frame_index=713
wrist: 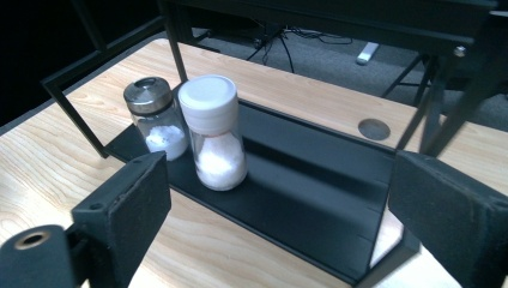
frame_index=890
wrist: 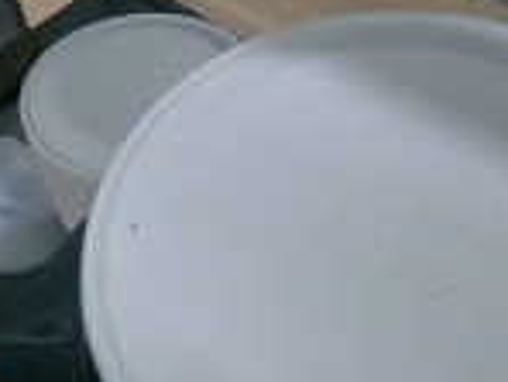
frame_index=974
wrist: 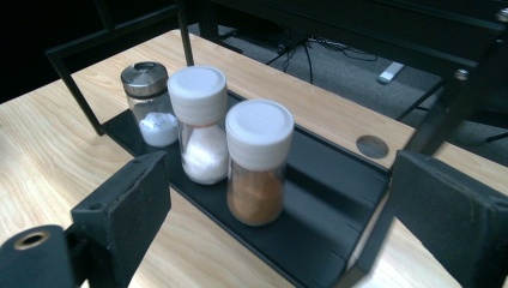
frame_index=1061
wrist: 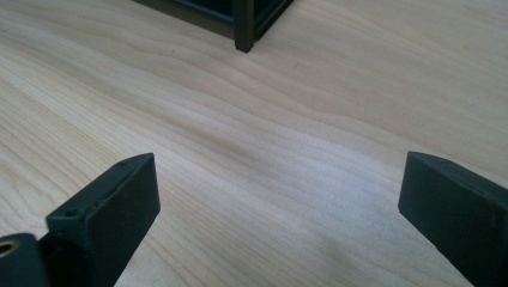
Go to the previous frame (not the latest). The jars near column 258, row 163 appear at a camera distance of 21.9 cm.
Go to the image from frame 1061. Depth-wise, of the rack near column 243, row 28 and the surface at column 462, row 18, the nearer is the rack near column 243, row 28.
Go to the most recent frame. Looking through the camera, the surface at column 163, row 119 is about 15.7 cm away.
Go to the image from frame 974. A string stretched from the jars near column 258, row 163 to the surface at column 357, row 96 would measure 150.4 cm.
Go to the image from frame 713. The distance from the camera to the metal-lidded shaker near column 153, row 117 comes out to 31.0 cm.
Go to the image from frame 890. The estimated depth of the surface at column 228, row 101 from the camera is 8.8 cm.
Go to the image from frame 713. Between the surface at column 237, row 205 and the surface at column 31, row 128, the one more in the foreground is the surface at column 237, row 205.
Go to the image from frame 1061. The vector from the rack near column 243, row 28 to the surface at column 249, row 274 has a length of 14.4 cm.
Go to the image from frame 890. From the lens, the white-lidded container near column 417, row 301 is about 7.1 cm away.
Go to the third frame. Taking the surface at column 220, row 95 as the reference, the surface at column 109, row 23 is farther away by 9.4 cm.
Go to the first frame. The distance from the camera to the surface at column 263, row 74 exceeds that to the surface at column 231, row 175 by 21.7 cm.
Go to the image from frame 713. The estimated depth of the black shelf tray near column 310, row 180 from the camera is 33.8 cm.
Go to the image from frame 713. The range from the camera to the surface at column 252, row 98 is 47.7 cm.
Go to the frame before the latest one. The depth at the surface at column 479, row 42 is 21.0 cm.
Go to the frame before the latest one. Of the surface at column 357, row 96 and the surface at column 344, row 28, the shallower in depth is the surface at column 344, row 28.
